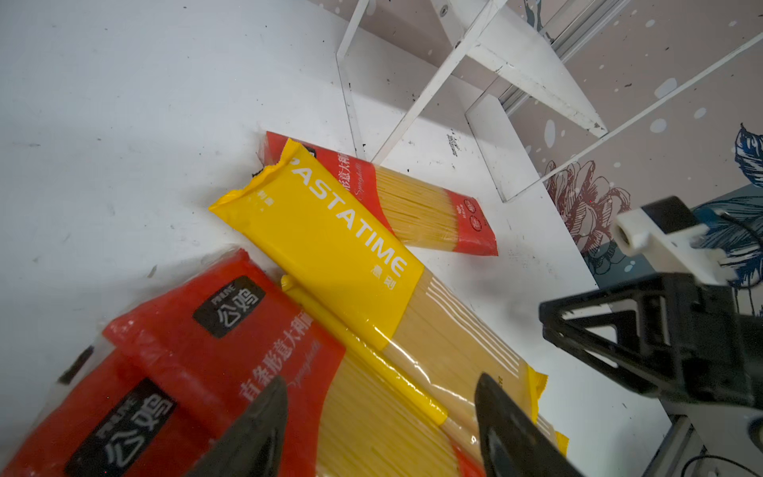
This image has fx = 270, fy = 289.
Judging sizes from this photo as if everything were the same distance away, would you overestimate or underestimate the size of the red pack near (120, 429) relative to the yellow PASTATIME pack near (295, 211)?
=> overestimate
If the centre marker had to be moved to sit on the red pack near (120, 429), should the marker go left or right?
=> left
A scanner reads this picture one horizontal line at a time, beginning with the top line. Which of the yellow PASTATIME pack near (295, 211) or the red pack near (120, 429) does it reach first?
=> the yellow PASTATIME pack
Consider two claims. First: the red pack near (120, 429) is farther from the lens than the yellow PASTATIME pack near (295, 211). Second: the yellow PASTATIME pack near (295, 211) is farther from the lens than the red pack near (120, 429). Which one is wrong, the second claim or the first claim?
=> the first claim
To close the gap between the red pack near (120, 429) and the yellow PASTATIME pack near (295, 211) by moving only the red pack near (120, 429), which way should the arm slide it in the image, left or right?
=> right
